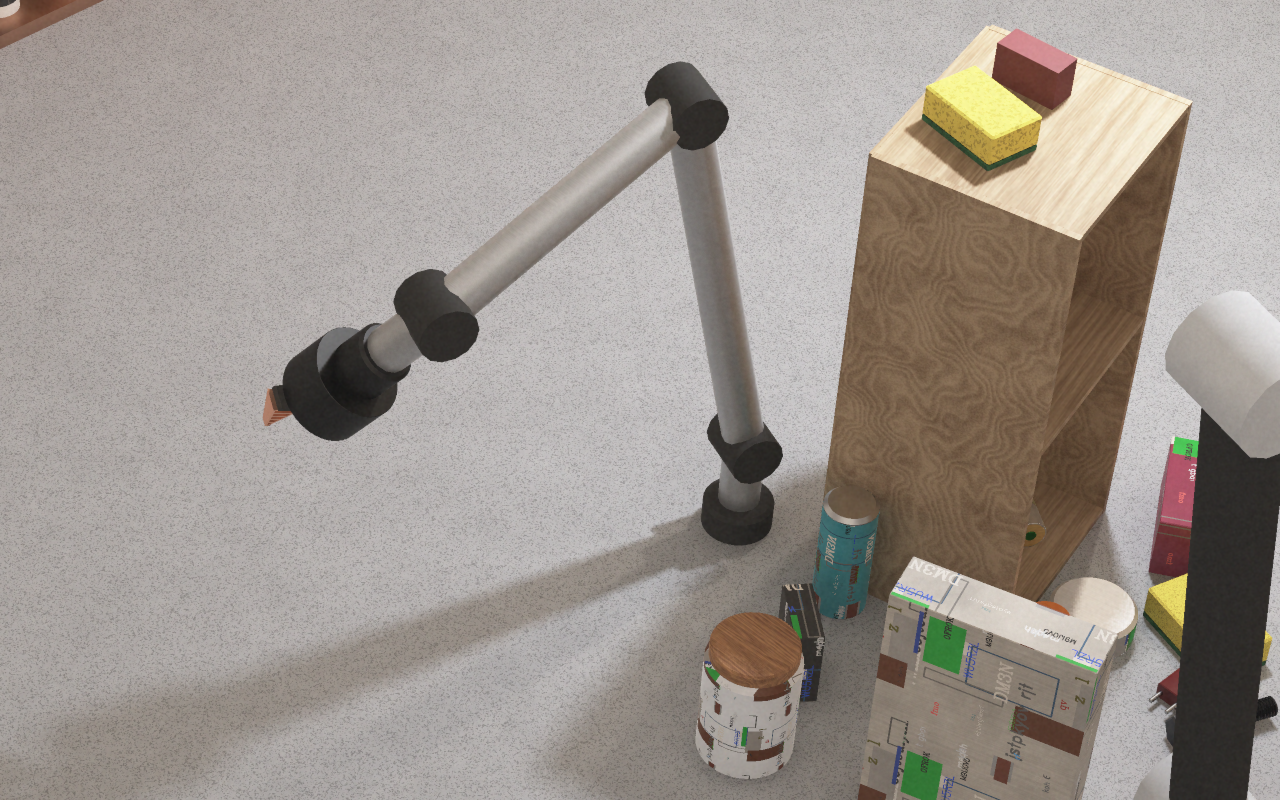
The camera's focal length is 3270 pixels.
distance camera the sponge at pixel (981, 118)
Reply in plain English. It's roughly 2.81 metres from the lens.
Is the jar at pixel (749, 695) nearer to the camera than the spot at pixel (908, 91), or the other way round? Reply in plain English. the jar at pixel (749, 695)
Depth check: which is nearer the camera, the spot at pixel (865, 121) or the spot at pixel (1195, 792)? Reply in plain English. I'd say the spot at pixel (1195, 792).
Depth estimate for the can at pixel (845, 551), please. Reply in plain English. It's roughly 3.05 metres from the lens.
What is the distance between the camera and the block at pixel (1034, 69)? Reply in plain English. It's 2.88 metres away.
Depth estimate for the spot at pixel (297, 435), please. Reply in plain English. About 3.26 metres from the camera.
